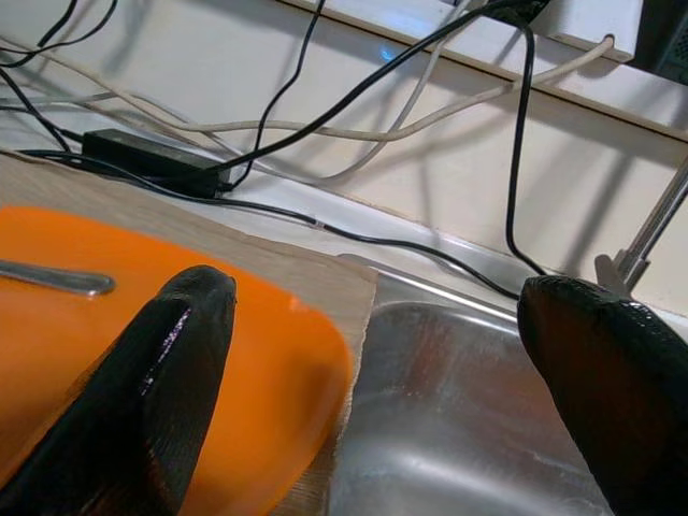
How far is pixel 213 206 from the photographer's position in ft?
1.39

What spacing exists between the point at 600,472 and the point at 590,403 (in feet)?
0.04

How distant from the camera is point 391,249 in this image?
474mm

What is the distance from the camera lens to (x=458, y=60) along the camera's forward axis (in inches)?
16.23

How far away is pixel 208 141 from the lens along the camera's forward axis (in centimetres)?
45.7

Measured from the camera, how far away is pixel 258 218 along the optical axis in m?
0.43

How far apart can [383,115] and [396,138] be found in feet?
0.27

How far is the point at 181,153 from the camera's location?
450 mm

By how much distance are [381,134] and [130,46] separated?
29.3 centimetres

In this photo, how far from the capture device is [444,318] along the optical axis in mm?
383

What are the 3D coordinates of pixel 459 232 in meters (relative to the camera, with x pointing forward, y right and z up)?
(0.481, 0.129, 0.021)

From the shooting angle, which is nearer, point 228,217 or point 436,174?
point 228,217

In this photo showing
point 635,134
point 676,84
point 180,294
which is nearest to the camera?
point 180,294

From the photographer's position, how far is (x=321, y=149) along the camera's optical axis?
46.4 cm

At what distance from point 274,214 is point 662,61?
45.2cm

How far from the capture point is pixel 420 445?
1.368 ft

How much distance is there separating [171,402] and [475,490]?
441mm

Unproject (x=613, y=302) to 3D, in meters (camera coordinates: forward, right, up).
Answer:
(0.074, 0.047, -0.009)

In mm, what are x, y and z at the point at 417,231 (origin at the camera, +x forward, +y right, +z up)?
(476, 81, 22)

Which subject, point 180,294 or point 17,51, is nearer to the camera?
point 180,294

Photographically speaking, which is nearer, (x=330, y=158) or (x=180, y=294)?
(x=180, y=294)

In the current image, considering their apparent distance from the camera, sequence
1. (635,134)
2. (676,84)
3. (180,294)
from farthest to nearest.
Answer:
1. (635,134)
2. (676,84)
3. (180,294)

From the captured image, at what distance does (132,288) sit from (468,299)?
0.964 ft
